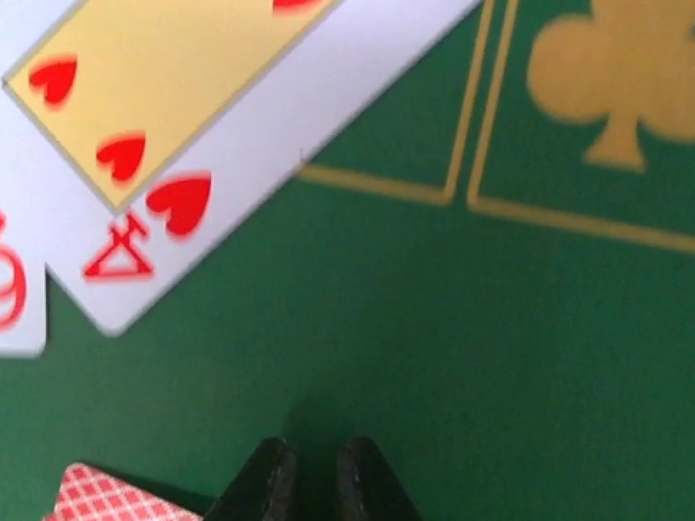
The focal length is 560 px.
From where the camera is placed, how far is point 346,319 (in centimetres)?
9.6

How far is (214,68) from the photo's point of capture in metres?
0.094

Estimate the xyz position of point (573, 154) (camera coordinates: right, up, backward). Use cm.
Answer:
(3.6, 1.7, -9.3)

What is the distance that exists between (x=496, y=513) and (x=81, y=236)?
8.6 cm

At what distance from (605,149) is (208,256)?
6.8 centimetres

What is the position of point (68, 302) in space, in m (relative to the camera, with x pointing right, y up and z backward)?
(-0.050, -0.007, -0.097)

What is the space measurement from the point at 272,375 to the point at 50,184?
0.051 m

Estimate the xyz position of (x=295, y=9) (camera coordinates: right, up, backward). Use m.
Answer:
(-0.009, 0.042, -0.093)

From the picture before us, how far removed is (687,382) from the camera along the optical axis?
9.4 cm

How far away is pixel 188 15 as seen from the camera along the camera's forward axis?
94 millimetres

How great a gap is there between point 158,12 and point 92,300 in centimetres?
5.1

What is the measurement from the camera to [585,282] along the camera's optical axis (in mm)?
94

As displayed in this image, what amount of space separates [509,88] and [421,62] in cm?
1.5

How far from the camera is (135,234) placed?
0.096 metres

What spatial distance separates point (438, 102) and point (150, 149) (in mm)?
49

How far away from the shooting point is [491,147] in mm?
94

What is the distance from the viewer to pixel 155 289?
3.78 inches

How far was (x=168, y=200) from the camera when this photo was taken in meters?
0.095
